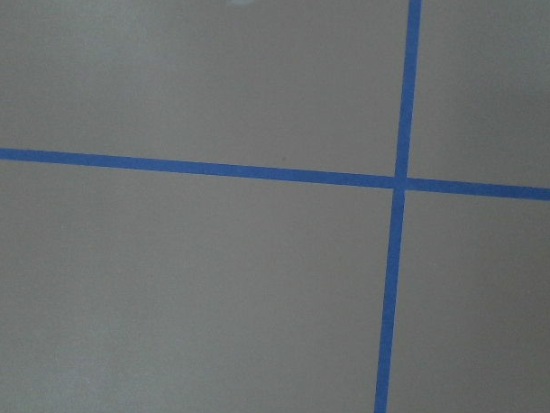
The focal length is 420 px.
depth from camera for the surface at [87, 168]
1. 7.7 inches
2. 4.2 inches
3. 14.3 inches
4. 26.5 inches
3
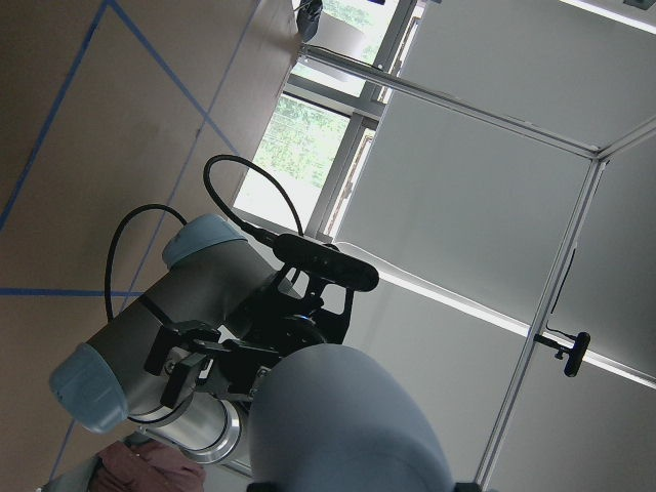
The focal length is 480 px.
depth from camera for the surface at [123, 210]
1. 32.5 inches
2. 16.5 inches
1
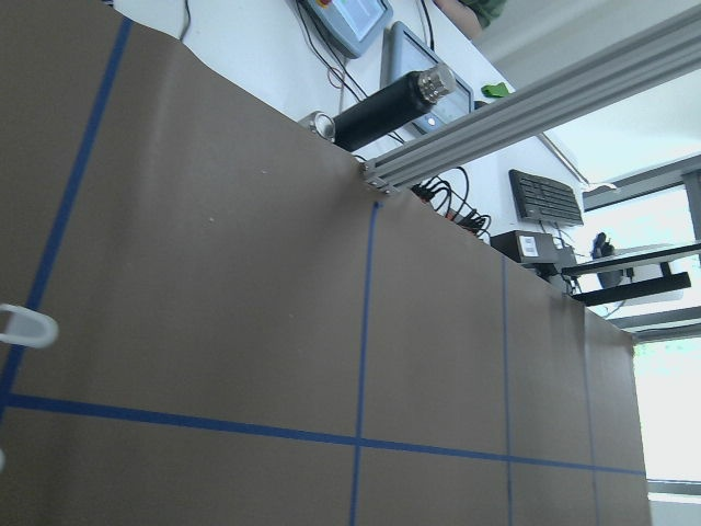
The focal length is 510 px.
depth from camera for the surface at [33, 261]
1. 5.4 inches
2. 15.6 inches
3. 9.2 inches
2
